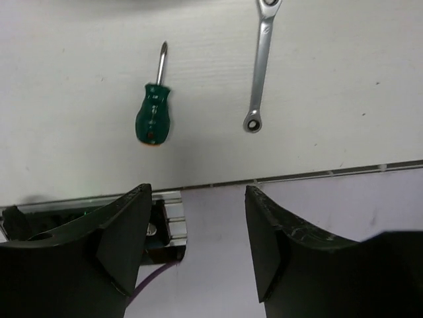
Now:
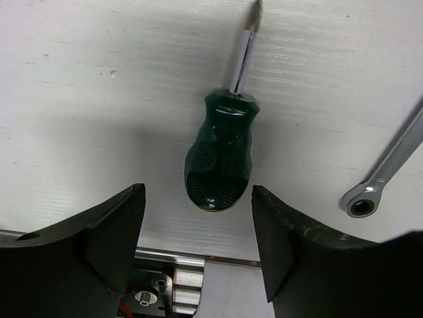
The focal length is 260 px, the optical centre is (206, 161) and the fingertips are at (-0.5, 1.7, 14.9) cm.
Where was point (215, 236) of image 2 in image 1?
[175, 170]
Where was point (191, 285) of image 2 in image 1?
[178, 216]
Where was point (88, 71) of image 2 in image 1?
[90, 81]
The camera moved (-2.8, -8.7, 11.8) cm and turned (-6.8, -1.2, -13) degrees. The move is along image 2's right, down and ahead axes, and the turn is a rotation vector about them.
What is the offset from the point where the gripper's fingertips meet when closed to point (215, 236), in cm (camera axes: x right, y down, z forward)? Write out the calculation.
Same point in image 1: (175, 170)
Lens distortion: small
Without the rotation = (175, 170) rotated by (6.8, 1.2, 13) degrees = (183, 133)
Shift in y = 133 - 236 = -103 px
Pixels from centre = 133 - 161 = -28 px
Depth = (focal length * move down - pixels from centre * move ahead) / shift = (260 * (-8.7) - (-28) * 11.8) / (-103) = (-2262 - (-330.4)) / (-103) = -1931.6 / (-103) = 18.8 cm
Right of the camera = (x - centre x) * depth / focal length = (215 - 206) * 18.8 / 260 = 0.7 cm
Down from the camera = (y - centre y) * depth / focal length = (236 - 161) * 18.8 / 260 = 5.4 cm
Offset = (right, down, depth) - fingertips = (0.7, 5.4, 18.8) - (-0.5, 1.7, 14.9) = (1.2, 3.7, 3.9) cm
If I closed now, would that point be between the fingertips? no
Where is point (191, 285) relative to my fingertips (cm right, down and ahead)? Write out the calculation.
Same point in image 1: (178, 216)
Lens distortion: small
Without the rotation = (178, 216) rotated by (6.8, 1.2, 13) degrees = (176, 178)
Shift in y = 178 - 285 = -107 px
Pixels from centre = 178 - 161 = 17 px
Depth = (focal length * move down - pixels from centre * move ahead) / shift = (260 * (-8.7) - 17 * 11.8) / (-107) = (-2262 - 200.6) / (-107) = -2462.6 / (-107) = 23.0 cm
Right of the camera = (x - centre x) * depth / focal length = (191 - 206) * 23.0 / 260 = -1.3 cm
Down from the camera = (y - centre y) * depth / focal length = (285 - 161) * 23.0 / 260 = 11.0 cm
Offset = (right, down, depth) - fingertips = (-1.3, 11.0, 23.0) - (-0.5, 1.7, 14.9) = (-0.8, 9.3, 8.1) cm
If I closed now, would that point be between the fingertips? no
